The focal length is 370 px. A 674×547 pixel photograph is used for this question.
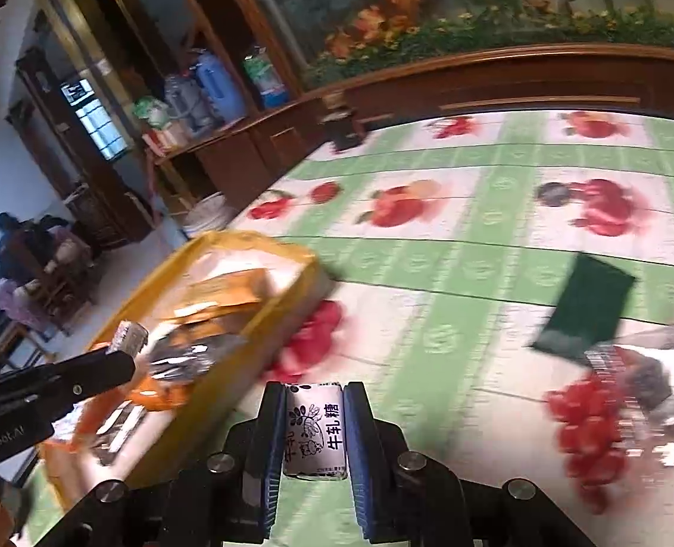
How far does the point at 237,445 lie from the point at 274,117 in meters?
1.47

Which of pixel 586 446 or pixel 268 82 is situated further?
pixel 268 82

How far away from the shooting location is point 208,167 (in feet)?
5.46

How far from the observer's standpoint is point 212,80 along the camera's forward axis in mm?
1407

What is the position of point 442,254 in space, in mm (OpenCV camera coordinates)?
(84, -16, 283)

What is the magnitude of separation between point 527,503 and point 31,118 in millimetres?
5215

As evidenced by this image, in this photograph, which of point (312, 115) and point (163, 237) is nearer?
point (312, 115)

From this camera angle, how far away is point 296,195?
19.42 inches

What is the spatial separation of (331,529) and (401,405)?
80mm

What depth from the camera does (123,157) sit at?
3936mm

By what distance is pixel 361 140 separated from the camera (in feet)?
1.83

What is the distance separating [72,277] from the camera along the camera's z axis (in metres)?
2.66

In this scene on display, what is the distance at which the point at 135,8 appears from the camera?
1535 mm

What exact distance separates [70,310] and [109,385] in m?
3.40

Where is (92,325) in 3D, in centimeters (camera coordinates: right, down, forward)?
(-190.3, 38.2, 238.6)

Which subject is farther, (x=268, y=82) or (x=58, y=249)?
(x=58, y=249)

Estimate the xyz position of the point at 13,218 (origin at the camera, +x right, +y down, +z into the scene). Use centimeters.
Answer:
(-270.7, -53.3, 217.4)

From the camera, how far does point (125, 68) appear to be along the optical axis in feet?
5.25

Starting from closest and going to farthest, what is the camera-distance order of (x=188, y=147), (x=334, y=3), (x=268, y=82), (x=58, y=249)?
1. (x=334, y=3)
2. (x=268, y=82)
3. (x=188, y=147)
4. (x=58, y=249)

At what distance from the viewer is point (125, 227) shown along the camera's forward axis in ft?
10.91

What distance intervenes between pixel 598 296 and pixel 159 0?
112.33 inches

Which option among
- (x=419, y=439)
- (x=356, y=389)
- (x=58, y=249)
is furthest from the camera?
(x=58, y=249)

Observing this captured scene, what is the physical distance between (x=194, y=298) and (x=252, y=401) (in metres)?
0.10
